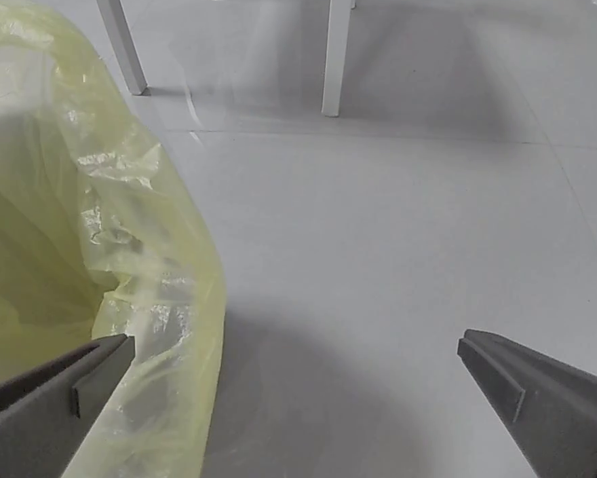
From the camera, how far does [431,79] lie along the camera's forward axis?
1.785ft

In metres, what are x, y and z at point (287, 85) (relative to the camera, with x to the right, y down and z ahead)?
(-0.017, -0.248, 0.532)

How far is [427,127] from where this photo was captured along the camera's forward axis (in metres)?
0.489

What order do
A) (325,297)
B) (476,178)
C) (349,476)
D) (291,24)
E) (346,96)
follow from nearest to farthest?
1. (349,476)
2. (325,297)
3. (476,178)
4. (346,96)
5. (291,24)

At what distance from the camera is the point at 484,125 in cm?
49.1

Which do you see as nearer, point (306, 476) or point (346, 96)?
point (306, 476)

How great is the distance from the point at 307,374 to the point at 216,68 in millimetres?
505

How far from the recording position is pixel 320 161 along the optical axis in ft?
1.504

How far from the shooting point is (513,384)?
73mm

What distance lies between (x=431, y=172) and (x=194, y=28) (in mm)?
558

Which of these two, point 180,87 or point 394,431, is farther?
point 180,87

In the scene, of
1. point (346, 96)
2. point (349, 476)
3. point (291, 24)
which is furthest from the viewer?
point (291, 24)

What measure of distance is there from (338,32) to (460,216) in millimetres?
275

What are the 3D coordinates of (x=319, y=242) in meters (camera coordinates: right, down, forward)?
(0.023, 0.004, 0.404)

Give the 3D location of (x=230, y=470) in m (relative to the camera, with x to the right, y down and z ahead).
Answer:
(-0.059, 0.214, 0.298)

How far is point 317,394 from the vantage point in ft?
1.087

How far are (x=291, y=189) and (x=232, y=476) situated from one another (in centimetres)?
32.0

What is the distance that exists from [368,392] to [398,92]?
0.441 m

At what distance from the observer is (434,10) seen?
0.669 m

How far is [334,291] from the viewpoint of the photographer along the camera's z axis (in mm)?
379

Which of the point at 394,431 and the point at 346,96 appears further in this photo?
the point at 346,96

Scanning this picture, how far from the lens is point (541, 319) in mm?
355

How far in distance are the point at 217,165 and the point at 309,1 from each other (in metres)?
0.503
